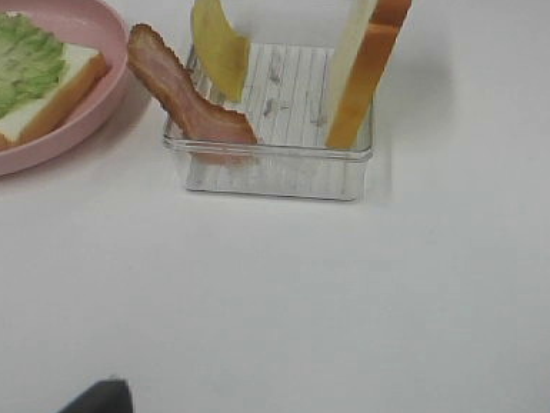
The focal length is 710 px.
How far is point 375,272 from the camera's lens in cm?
43.2

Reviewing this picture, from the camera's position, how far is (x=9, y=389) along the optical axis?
0.391m

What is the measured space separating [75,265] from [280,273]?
0.409 ft

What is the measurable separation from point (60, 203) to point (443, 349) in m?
0.263

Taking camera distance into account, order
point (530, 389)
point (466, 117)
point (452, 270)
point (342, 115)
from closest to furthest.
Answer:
point (530, 389), point (452, 270), point (342, 115), point (466, 117)

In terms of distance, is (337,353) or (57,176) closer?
(337,353)

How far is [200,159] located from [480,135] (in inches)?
7.98

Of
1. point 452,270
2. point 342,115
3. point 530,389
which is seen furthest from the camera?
point 342,115

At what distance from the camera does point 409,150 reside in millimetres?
504

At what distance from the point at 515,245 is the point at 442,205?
55 millimetres

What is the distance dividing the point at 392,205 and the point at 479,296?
0.088 metres

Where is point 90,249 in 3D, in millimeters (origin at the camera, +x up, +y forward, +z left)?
(-27, 454, 113)

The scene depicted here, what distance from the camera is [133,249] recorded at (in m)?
0.453

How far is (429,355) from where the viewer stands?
39.1 cm

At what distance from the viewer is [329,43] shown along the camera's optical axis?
1.930ft

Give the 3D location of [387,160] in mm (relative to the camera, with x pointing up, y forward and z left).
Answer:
(32, 498, -79)

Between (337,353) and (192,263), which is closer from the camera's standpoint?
(337,353)

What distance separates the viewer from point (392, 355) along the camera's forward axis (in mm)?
392

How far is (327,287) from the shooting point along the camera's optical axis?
1.398ft

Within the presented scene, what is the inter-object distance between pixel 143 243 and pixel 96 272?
33mm

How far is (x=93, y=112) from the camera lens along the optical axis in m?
0.498

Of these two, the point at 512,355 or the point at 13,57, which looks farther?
the point at 13,57

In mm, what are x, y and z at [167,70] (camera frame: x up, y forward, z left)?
(84, 455, 66)
